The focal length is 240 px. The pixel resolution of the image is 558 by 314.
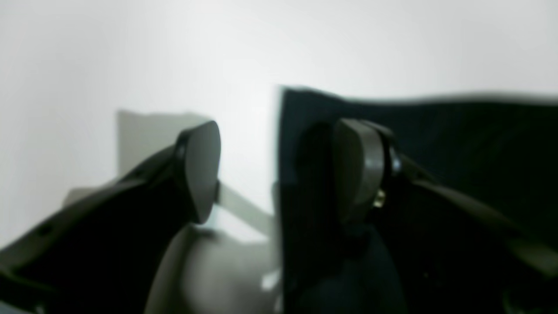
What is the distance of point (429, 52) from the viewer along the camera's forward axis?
0.161 m

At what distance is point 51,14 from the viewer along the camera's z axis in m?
0.119

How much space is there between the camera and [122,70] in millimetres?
128

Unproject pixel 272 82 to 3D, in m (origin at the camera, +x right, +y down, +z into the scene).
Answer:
(-0.006, -0.047, 0.143)

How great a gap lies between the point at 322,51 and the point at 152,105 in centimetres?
10.5

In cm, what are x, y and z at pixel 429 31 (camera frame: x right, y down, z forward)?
(9.9, -8.7, 16.0)

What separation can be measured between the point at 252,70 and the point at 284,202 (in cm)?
8.0

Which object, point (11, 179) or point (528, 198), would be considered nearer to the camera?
point (11, 179)

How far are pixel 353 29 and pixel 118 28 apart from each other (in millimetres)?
135

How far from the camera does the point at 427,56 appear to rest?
0.161 meters

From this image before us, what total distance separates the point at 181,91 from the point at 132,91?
0.084ft

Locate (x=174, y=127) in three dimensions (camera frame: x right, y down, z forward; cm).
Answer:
(-6.1, -1.8, 13.2)

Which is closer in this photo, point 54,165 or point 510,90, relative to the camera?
point 54,165

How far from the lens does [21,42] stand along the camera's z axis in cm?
11.8

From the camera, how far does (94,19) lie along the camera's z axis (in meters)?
0.123

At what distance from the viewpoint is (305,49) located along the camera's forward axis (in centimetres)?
14.5

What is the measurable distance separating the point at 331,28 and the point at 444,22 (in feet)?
0.275

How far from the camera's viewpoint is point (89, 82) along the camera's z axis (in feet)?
0.411

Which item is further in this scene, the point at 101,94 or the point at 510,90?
the point at 510,90

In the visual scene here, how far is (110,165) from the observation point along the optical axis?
128mm

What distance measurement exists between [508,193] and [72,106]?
0.922 ft
